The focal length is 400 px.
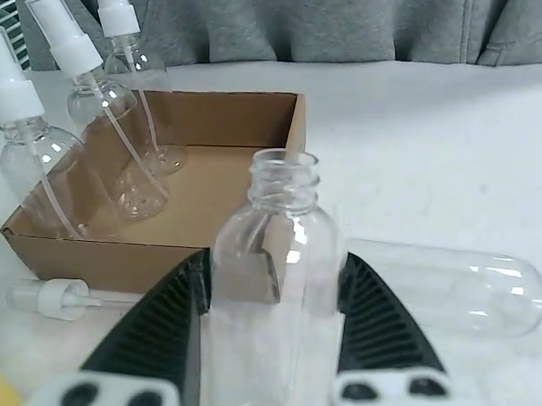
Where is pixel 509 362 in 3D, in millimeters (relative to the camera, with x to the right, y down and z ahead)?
(134, 90, 224)

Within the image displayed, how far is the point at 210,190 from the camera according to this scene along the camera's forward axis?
1.110 ft

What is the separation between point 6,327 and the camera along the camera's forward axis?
0.835 ft

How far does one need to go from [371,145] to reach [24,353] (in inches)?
11.92

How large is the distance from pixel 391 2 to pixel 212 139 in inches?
8.90

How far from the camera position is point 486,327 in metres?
0.232

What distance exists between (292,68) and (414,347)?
434mm

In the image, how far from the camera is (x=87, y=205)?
12.21 inches

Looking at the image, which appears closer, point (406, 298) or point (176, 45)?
point (406, 298)

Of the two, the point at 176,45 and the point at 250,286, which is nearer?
the point at 250,286

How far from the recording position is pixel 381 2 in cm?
40.0

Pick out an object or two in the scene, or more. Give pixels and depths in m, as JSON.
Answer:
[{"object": "thin tube", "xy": [53, 296], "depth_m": 0.248}]

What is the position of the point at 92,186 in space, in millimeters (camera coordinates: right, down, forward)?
(-135, -12, 309)

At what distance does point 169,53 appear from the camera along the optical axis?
1.638 ft

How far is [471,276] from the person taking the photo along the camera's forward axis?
0.259 metres

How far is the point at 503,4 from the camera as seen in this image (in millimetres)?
402

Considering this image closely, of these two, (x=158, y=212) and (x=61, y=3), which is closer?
(x=61, y=3)

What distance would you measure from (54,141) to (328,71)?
0.331 meters
